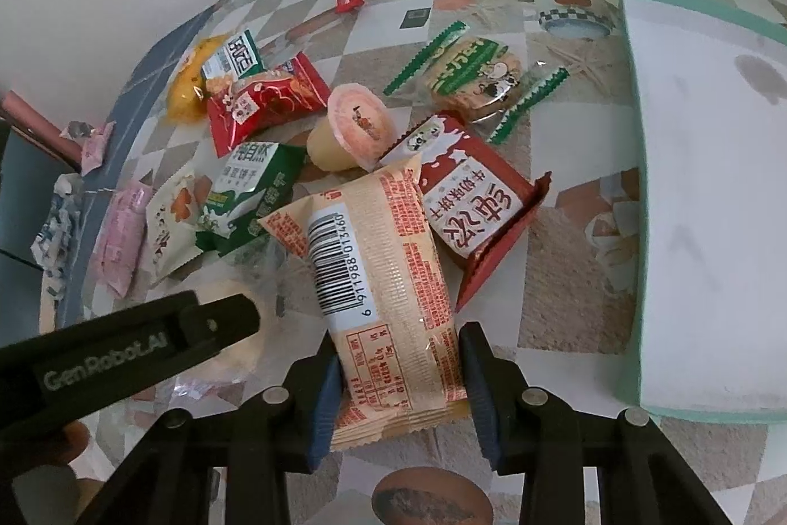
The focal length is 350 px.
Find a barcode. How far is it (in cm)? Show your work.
Position in the image: (340, 269)
Edge pixels: (321, 208), (353, 328)
Apparent span = √((353 − 321)² + (328 − 208)²) = 124 px
Actual span ≈ 3.9 cm
Distance from the camera = focal length × actual span ÷ apparent span = 350 × 3.9 ÷ 124 = 11.0 cm
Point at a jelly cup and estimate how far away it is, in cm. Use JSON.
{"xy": [355, 127], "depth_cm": 15.8}
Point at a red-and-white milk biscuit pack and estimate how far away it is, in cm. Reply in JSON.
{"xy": [469, 201], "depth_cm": 12.9}
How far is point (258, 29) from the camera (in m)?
0.313
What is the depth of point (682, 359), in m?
0.098
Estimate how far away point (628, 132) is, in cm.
14.0
